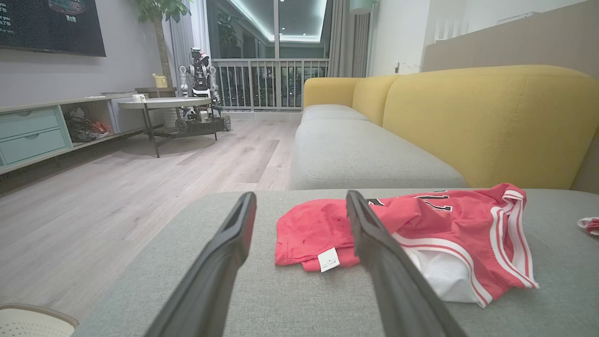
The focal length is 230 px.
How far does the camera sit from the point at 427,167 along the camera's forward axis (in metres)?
0.749

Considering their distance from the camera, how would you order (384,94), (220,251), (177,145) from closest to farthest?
(220,251)
(384,94)
(177,145)

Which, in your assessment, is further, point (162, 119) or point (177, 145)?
point (162, 119)

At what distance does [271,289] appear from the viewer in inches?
10.88

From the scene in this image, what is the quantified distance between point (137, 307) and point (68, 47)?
256.6 cm

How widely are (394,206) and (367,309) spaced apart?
12.8 centimetres

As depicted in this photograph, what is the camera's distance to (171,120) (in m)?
2.978

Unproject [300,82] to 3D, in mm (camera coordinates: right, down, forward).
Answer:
(44, -1273, 3666)

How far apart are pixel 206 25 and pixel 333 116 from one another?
2913mm

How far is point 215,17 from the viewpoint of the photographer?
11.643 ft

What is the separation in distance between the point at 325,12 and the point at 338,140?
3224 mm

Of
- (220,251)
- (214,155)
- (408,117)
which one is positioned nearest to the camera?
(220,251)

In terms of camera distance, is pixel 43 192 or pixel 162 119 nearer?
pixel 43 192

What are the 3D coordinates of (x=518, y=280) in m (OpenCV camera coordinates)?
(0.253, 0.137, 0.245)

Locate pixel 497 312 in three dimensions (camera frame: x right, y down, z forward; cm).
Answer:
(22.0, 16.7, 23.5)

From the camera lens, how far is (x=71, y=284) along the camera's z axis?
71.1cm

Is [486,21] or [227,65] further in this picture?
[227,65]

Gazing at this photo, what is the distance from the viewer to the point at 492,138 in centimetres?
66.9

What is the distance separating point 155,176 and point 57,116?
84.7 cm

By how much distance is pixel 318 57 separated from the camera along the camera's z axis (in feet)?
11.806

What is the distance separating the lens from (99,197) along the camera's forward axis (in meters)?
1.272

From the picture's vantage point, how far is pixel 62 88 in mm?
1821

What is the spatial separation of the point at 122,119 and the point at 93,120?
9.29 inches
